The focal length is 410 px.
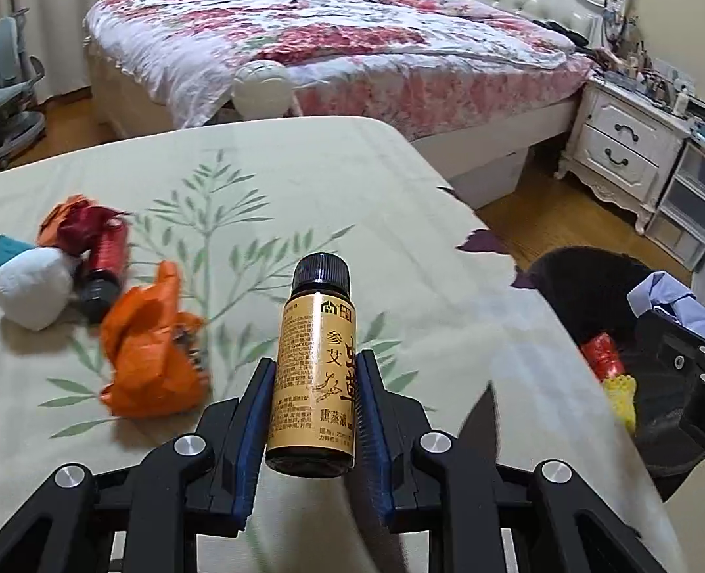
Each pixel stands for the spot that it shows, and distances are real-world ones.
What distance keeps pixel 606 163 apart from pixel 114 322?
1987 mm

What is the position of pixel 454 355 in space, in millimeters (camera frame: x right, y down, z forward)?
(54, 37, 207)

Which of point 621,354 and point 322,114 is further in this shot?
point 322,114

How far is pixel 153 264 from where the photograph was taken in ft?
0.737

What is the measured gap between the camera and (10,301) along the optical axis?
0.511ft

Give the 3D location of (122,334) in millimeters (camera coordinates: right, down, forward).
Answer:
(-95, 21, 147)

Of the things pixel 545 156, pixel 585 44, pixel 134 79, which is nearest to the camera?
pixel 134 79

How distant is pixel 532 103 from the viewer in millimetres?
1218

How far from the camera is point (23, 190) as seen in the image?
271 millimetres

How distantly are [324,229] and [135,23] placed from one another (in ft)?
3.880

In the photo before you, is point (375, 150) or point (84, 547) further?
point (375, 150)

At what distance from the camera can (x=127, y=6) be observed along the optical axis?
1208 millimetres

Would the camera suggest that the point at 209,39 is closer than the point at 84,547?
No

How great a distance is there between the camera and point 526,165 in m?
1.820

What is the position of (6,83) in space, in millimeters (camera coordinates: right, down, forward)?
(-1952, -1157, 1439)

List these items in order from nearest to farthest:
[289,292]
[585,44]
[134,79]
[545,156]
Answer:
[289,292] < [134,79] < [585,44] < [545,156]

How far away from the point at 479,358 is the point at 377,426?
0.451ft

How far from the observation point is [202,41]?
629mm

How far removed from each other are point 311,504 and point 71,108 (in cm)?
286.7

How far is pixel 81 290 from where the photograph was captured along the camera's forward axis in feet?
0.601

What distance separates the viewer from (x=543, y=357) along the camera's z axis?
0.216 m

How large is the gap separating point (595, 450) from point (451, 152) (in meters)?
1.007

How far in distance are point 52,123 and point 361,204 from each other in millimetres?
2587
